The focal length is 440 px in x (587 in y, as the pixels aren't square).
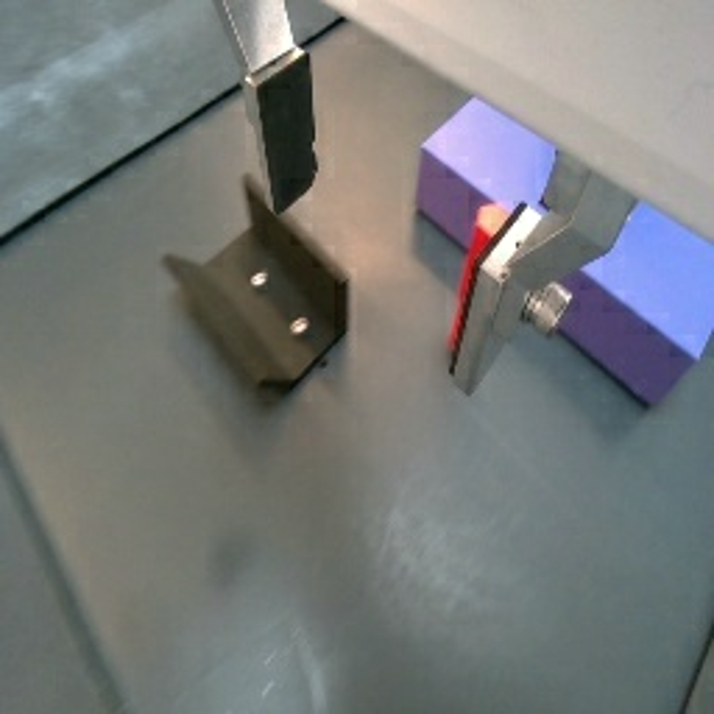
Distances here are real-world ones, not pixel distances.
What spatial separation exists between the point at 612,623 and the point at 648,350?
13.8 centimetres

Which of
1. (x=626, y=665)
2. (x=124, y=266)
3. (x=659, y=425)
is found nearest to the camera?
(x=626, y=665)

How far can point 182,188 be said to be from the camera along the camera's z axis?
1.366 ft

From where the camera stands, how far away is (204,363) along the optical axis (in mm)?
334

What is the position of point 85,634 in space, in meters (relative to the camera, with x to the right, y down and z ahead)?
(-0.157, 0.124, 0.256)

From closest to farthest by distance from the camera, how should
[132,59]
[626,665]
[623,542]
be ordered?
[626,665] < [623,542] < [132,59]

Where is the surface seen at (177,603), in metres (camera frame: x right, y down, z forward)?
(-0.105, 0.113, 0.263)

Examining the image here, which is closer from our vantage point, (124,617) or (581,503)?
(124,617)

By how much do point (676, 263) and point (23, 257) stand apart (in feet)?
1.722

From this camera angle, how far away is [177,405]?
0.319 metres

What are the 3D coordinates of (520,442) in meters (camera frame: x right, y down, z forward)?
(0.122, 0.046, 0.309)

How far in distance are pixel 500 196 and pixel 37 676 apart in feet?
1.223

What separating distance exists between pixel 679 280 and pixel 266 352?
0.972 feet

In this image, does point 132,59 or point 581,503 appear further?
point 132,59

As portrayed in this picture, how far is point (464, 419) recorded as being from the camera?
316 mm

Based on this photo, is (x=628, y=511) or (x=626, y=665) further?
(x=628, y=511)

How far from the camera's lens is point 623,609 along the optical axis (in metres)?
0.263

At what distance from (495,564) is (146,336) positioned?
0.285 meters

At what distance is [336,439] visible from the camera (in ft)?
1.014

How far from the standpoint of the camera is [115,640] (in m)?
0.255

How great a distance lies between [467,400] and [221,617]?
0.199 m

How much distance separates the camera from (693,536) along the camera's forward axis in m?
0.281

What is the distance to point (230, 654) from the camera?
0.252m
